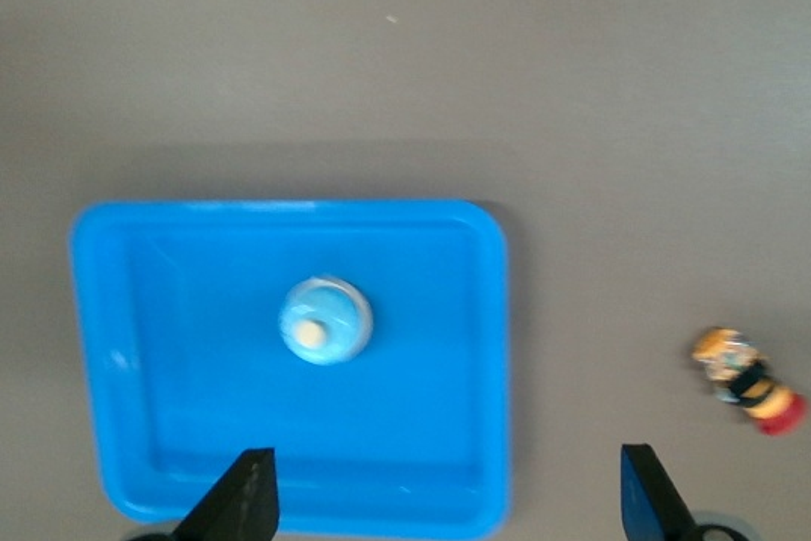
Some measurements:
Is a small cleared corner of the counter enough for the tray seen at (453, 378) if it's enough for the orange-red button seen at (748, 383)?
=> No
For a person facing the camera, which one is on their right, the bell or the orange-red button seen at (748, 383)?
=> The bell
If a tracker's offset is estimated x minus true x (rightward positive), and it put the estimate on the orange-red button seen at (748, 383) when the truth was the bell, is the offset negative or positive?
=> Positive
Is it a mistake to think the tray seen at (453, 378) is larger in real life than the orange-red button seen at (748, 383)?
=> No
